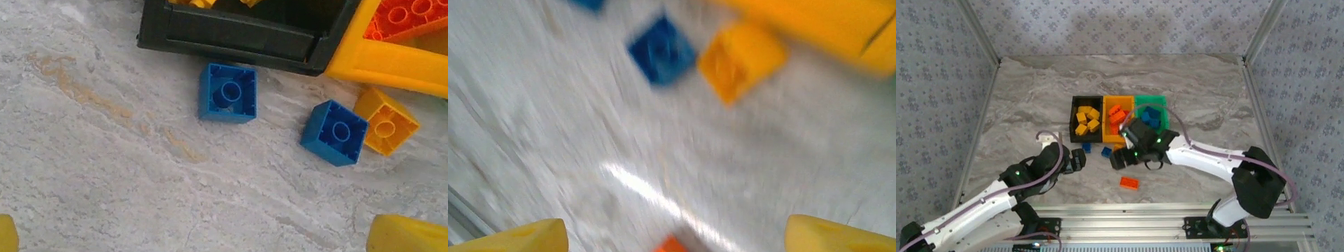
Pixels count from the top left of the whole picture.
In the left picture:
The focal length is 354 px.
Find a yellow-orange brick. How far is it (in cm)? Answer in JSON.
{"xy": [386, 122], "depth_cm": 23.8}
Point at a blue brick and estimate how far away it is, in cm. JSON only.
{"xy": [227, 93], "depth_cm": 22.4}
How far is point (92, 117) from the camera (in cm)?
21.1
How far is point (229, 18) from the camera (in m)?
0.20
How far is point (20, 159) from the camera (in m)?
0.20
